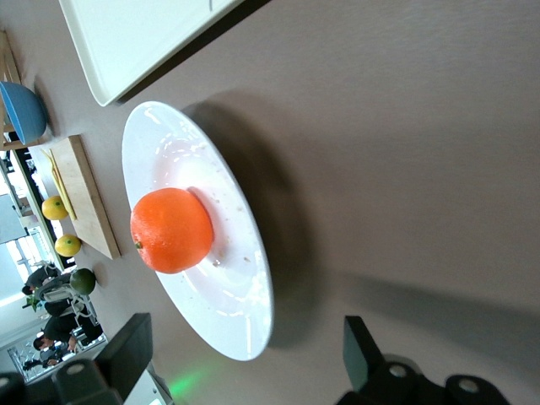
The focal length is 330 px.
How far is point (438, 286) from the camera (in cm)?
14.9
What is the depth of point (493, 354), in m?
0.140
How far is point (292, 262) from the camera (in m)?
0.224
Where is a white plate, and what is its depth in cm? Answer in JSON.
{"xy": [222, 295], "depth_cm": 29.9}
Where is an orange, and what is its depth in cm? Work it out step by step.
Location: (171, 225)
Edges: (155, 190), (187, 267)
Size in the image = √((187 - 155)² + (267 - 190)²) = 83 px
Real size ≈ 6.8 cm
Depth = focal length · real size / size in the image = 330 · 6.8 / 83 = 27.0 cm
